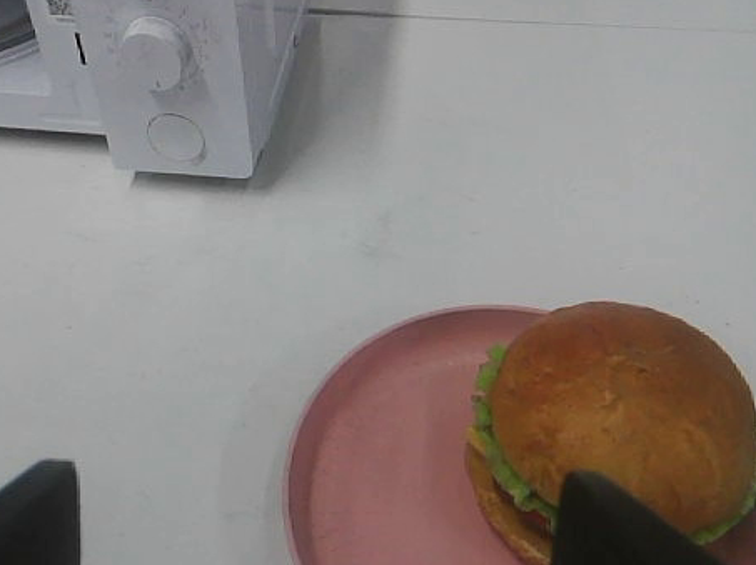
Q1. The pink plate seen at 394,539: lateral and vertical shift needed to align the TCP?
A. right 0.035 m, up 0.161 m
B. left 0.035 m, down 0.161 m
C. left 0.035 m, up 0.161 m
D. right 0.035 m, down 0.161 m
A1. D. right 0.035 m, down 0.161 m

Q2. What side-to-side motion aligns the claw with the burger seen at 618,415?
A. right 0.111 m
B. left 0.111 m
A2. A. right 0.111 m

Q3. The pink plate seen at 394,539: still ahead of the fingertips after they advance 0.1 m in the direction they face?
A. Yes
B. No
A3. A. Yes

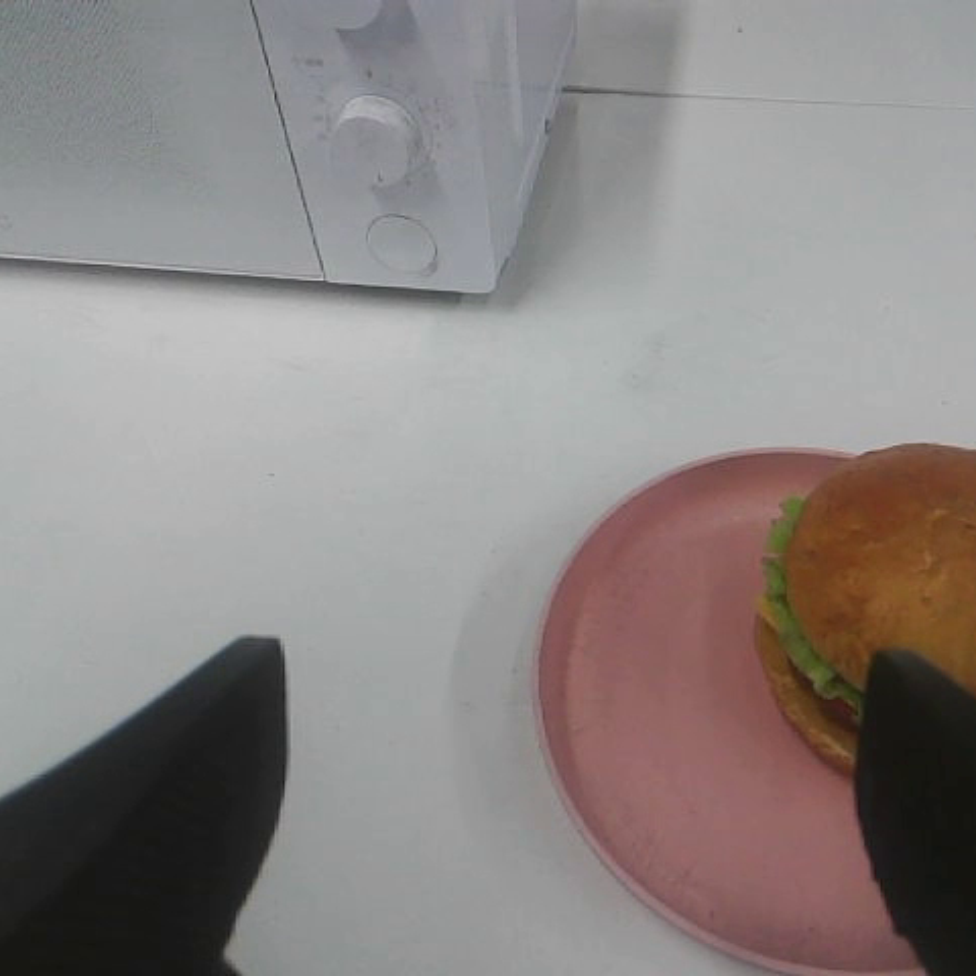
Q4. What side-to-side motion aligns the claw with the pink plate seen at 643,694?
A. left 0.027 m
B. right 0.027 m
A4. B. right 0.027 m

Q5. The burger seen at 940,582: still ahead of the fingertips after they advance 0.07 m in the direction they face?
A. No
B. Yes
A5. B. Yes

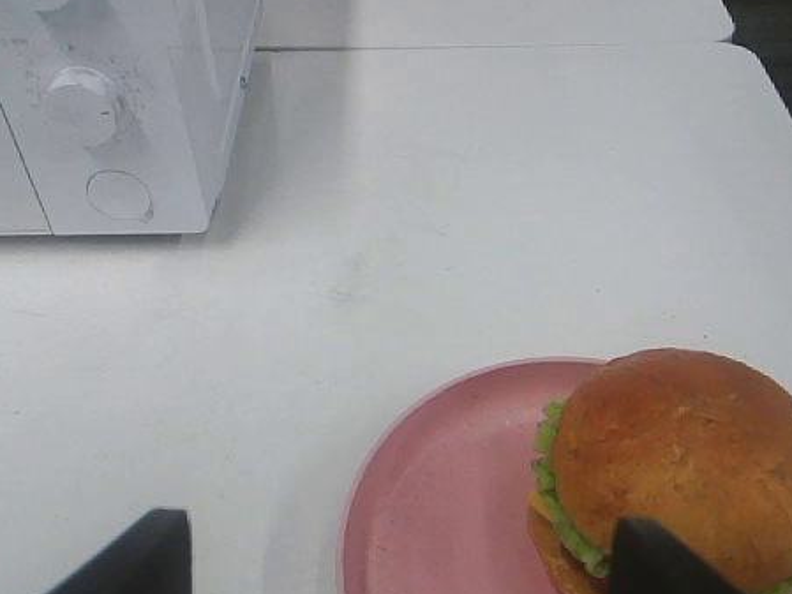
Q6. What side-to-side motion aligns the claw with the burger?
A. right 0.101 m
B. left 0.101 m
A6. A. right 0.101 m

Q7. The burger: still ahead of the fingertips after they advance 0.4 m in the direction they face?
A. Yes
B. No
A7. B. No

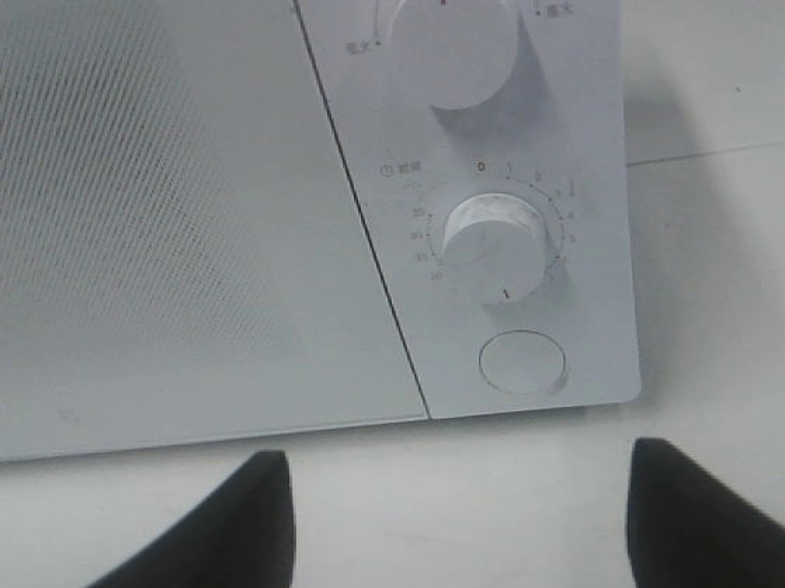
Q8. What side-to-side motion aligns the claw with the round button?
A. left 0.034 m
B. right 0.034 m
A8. B. right 0.034 m

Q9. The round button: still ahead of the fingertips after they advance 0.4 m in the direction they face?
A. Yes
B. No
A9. B. No

